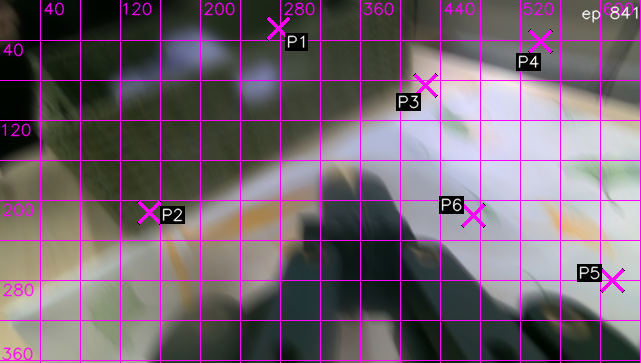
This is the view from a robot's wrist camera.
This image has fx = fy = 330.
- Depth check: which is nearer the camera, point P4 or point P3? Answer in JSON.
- {"answer": "point P3"}
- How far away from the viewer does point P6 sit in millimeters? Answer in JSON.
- {"answer_mm": 245}
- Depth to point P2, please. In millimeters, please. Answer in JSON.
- {"answer_mm": 299}
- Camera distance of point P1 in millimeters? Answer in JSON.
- {"answer_mm": 565}
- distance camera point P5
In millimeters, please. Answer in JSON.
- {"answer_mm": 208}
